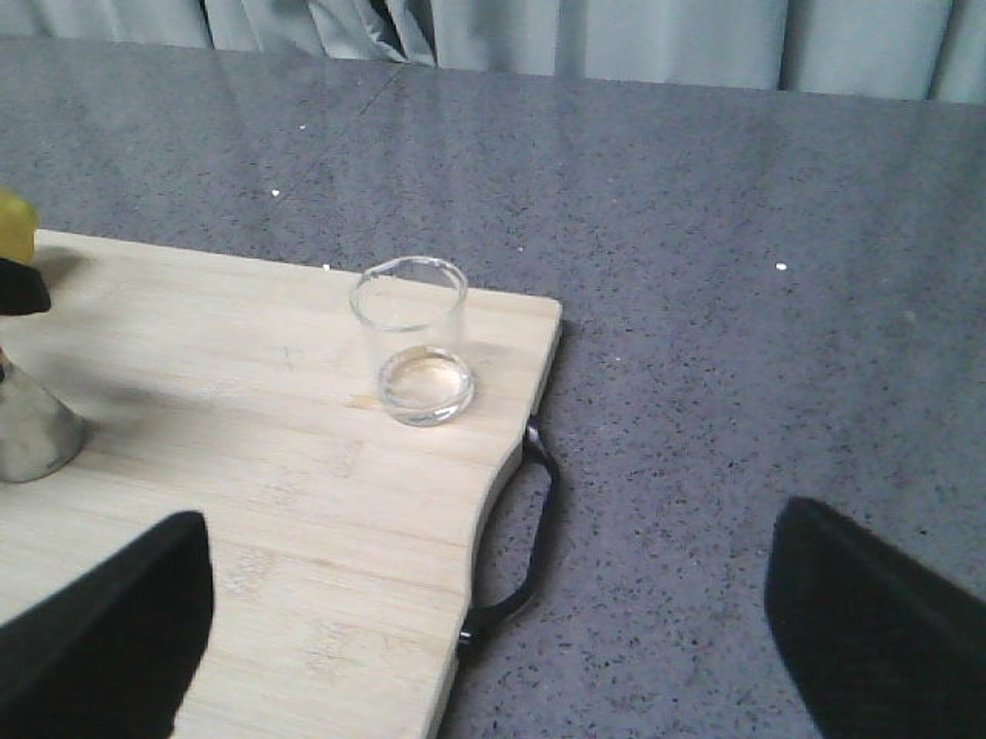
Which direction should the lemon at (19, 216) be pushed, toward the camera or away from the camera, so it ends up the same distance from the lens as the black handle at (481, 622)?
Toward the camera.

To wedge a folded napkin into the gap between the lemon at (19, 216) and the black handle at (481, 622), which side of the black handle at (481, 622) should it go against, from the camera's view: left or right?
Left.

Does reaching the lemon at (19, 216) with the camera take a longer move than reaching the black handle at (481, 622)?
Yes.

Is the black handle at (481, 622) the wrong answer to 'which is more to the right in this image, the black handle at (481, 622) or the lemon at (19, 216)?'
No.

